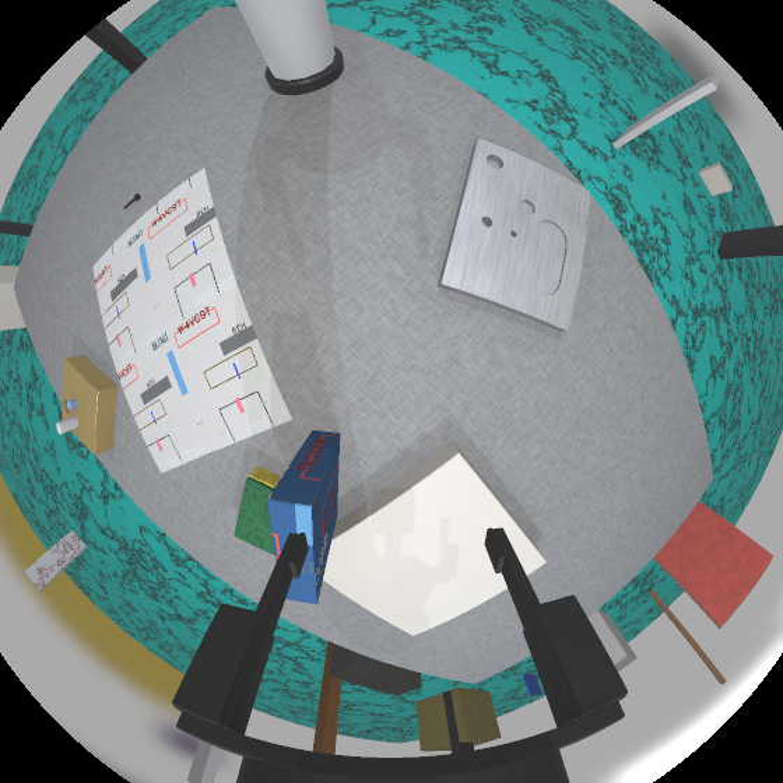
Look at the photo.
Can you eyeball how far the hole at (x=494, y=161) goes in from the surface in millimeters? 9
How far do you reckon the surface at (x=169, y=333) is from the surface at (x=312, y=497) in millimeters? 239
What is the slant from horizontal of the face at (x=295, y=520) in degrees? 0
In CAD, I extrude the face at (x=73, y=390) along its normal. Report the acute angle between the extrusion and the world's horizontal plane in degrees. 90
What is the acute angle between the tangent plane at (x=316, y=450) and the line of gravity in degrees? 0
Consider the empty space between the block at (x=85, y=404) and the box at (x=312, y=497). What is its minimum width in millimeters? 271
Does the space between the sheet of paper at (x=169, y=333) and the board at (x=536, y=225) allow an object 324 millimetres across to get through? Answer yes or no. No.
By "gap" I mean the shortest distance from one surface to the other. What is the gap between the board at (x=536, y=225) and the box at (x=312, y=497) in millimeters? 160
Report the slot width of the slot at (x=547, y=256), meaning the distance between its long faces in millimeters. 38
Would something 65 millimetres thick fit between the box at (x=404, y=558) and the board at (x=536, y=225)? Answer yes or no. Yes.
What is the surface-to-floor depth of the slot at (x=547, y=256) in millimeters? 3
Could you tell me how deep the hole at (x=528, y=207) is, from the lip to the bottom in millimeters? 5
